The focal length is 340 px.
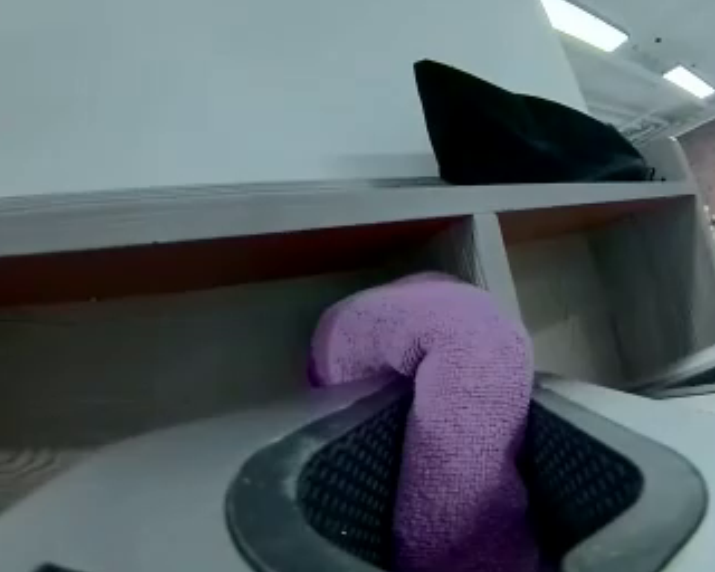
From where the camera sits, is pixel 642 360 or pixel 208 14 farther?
pixel 642 360

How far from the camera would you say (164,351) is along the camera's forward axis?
21.0 centimetres

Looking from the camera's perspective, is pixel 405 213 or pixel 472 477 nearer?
pixel 472 477

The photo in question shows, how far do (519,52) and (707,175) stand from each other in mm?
5089

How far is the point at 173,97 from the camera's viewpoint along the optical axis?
0.22 m

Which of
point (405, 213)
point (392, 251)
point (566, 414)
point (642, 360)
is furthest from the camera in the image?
point (642, 360)

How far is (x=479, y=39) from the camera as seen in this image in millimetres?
310

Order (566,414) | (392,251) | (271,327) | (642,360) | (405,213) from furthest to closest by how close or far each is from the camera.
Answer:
(642,360)
(271,327)
(392,251)
(405,213)
(566,414)

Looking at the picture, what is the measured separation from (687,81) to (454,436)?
3981mm

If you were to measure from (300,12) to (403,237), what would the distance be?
0.867ft

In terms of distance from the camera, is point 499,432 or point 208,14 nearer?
point 499,432

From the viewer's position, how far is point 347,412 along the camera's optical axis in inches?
3.21

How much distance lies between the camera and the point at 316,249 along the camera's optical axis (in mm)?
141

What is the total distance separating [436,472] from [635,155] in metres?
0.25

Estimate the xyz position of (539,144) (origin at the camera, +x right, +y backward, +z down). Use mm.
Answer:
(124, -196, -97)

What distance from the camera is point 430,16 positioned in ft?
0.96

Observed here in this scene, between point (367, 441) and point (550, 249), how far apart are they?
0.29 meters

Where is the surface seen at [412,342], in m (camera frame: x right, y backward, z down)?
(0.015, -0.094, 0.016)

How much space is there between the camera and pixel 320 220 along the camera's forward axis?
10.5 cm

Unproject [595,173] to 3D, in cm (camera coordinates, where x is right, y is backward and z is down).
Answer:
(16.0, -18.1, -7.2)

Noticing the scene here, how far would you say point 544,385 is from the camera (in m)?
0.08

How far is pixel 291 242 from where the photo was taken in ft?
0.39

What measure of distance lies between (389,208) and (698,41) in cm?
393.9
